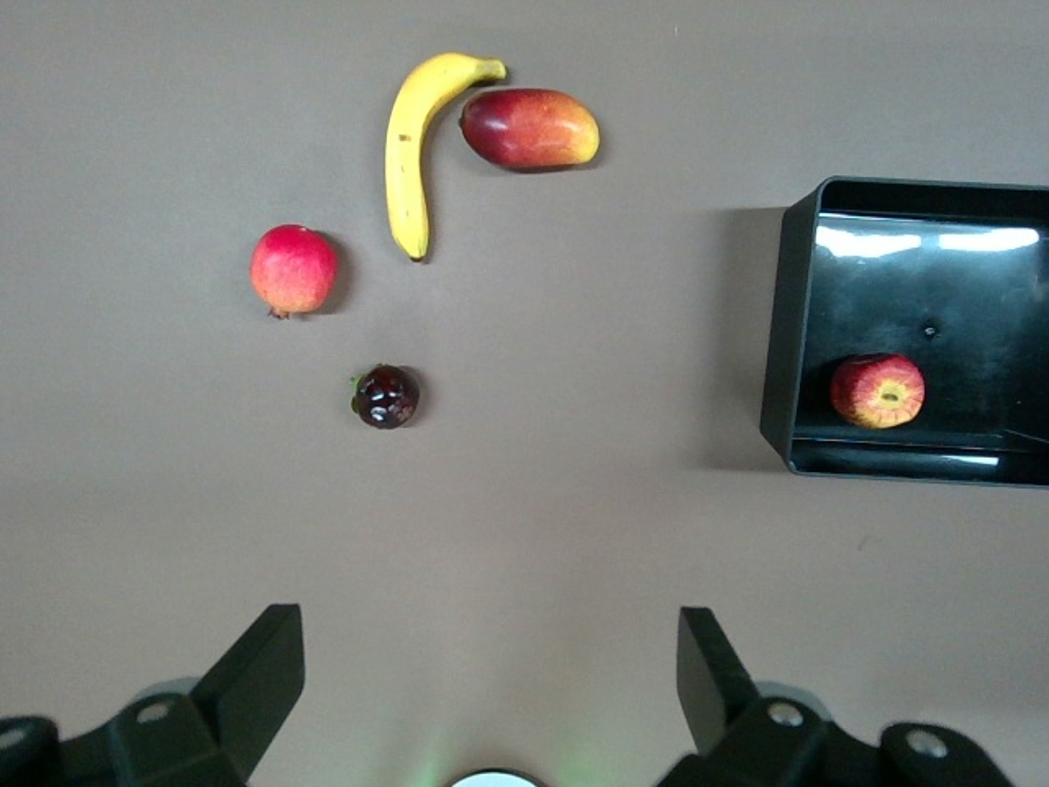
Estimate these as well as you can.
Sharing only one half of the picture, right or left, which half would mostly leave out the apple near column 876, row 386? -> left
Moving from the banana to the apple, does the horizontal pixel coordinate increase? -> yes
